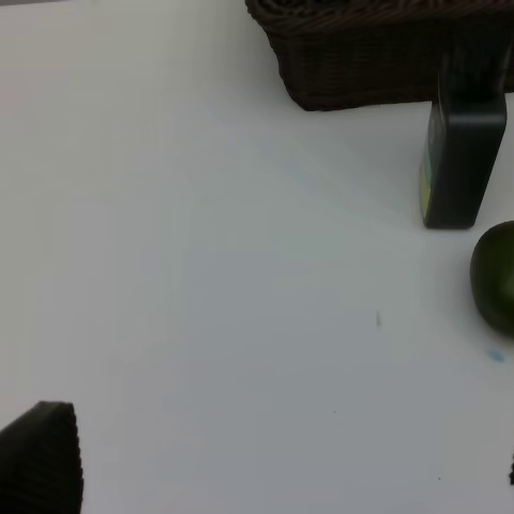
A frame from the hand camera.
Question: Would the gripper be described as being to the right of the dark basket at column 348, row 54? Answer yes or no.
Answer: no

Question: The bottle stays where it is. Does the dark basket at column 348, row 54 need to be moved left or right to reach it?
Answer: right

